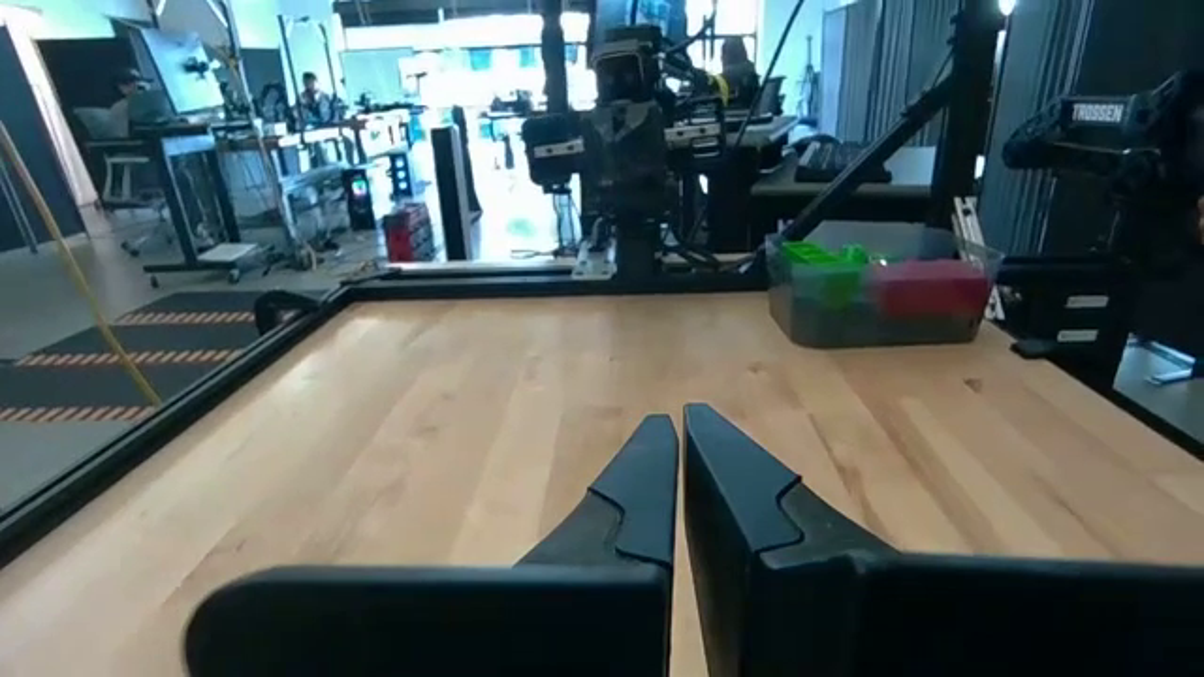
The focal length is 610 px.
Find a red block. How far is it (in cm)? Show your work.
Pixel: (917, 288)
Opposite edges: (870, 287), (990, 287)
Apparent span = 990 - 870 = 120 px
True span ≈ 11.1 cm
Distance from the camera = focal length · true span / apparent span = 610 · 11.1 / 120 = 56.4 cm
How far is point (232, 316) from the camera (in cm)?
349.9
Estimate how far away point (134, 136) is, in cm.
377.4
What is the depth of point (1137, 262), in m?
0.712
